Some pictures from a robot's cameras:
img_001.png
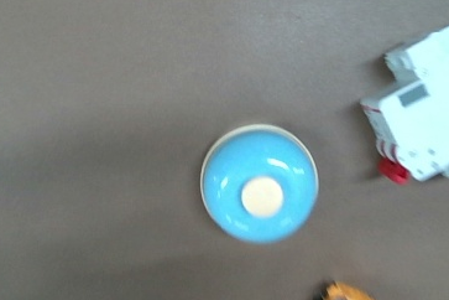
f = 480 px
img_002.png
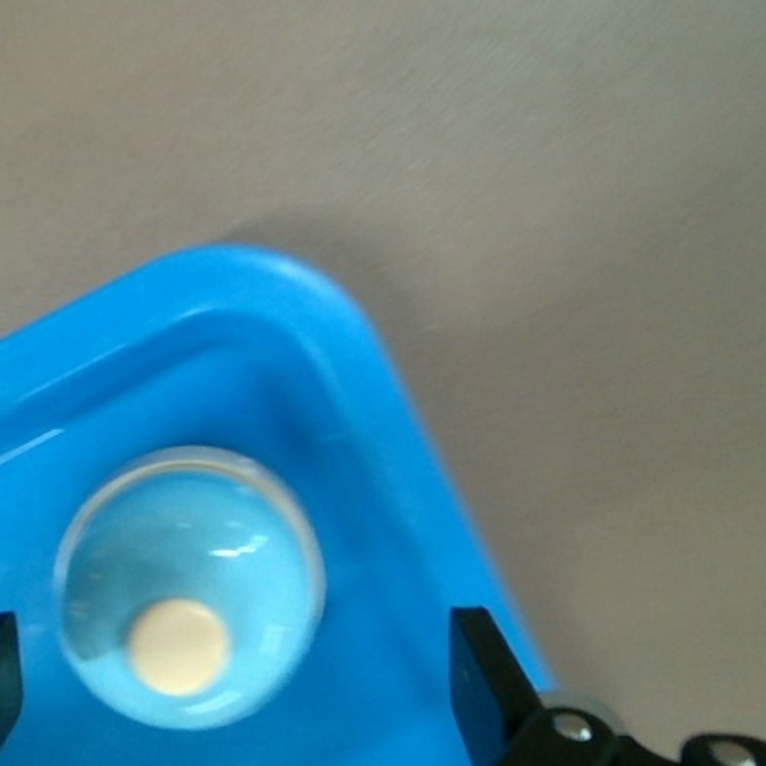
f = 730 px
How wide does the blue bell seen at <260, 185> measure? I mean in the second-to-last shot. Best guess: 6.1 centimeters.
